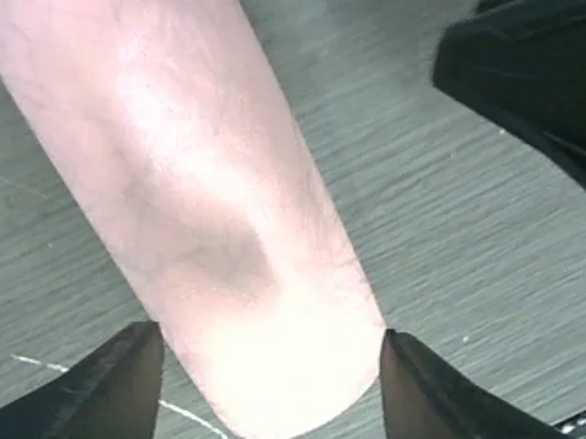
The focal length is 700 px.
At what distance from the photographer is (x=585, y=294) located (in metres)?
0.26

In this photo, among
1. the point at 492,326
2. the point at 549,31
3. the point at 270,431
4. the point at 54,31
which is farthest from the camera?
the point at 492,326

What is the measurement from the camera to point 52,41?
6.27 inches

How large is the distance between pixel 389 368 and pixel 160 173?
7.5 centimetres

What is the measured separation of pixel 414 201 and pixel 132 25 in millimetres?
111

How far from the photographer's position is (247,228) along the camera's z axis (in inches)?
7.13

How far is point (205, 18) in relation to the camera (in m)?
0.17

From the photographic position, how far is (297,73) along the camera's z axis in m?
0.21

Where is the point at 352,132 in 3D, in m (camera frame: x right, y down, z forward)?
(0.018, -0.027, 0.219)

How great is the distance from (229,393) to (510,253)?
0.369 ft

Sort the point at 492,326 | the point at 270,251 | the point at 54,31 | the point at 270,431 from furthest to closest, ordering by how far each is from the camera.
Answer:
the point at 492,326 → the point at 270,431 → the point at 270,251 → the point at 54,31

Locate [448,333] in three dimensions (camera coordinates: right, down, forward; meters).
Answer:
(0.056, 0.041, 0.252)

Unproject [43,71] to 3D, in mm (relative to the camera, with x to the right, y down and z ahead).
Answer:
(-58, -34, 162)

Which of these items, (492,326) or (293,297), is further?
(492,326)

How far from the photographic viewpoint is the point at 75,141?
6.62 inches

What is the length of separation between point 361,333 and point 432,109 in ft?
0.24

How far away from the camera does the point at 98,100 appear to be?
0.537 feet

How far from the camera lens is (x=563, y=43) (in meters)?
0.12

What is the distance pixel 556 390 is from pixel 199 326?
0.16 meters

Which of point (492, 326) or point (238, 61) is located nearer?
point (238, 61)

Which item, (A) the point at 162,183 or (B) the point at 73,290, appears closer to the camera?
(A) the point at 162,183

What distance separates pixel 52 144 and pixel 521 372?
190mm

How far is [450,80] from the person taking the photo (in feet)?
0.46
